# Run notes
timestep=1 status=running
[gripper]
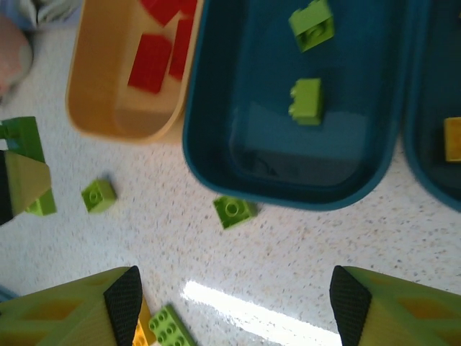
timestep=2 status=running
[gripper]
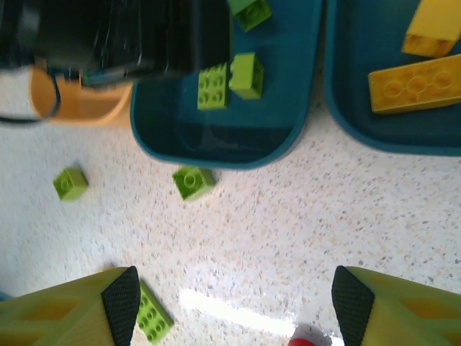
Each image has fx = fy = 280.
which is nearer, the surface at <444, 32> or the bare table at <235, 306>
The surface at <444, 32>
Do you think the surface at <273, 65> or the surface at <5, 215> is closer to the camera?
The surface at <273, 65>
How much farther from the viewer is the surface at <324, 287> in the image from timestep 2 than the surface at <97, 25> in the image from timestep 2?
10.8 centimeters
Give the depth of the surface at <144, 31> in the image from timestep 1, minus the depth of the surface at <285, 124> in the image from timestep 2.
9.0 centimeters
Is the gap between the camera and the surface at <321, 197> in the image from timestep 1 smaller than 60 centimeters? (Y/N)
Y
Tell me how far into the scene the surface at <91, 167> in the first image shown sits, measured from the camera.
38.3 centimeters
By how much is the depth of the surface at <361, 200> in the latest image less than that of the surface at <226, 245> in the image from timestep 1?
5.2 centimeters
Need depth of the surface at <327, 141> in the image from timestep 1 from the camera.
25.7 centimeters
